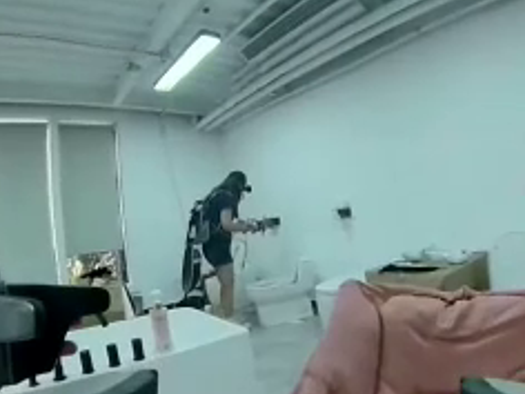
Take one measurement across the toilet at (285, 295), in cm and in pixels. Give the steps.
Physical size ≈ 63.8 cm
Edge pixels: (256, 308), (314, 284)
Size in the image = sqrt((314 - 256)^2 + (308 - 284)^2) = 63 px
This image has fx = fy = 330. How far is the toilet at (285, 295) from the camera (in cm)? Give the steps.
Distance from the camera = focal length * physical size / size in the image = 330 * 63.8 / 63 = 334.2 cm
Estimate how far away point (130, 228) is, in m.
3.962
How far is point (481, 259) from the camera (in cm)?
218.5
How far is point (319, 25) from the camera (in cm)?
258.6
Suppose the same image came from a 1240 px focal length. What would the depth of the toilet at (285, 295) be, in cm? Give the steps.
Distance from the camera = focal length * physical size / size in the image = 1240 * 63.8 / 63 = 1255.7 cm
